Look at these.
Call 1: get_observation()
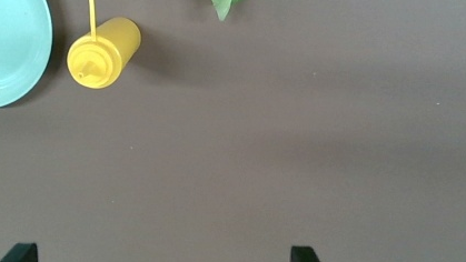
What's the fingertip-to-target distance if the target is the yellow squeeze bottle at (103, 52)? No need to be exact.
The gap is 23 cm.

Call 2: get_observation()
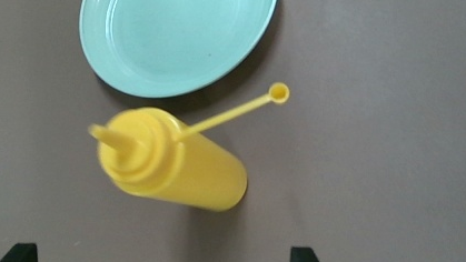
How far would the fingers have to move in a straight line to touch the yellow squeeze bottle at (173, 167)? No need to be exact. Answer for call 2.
Roughly 6 cm.

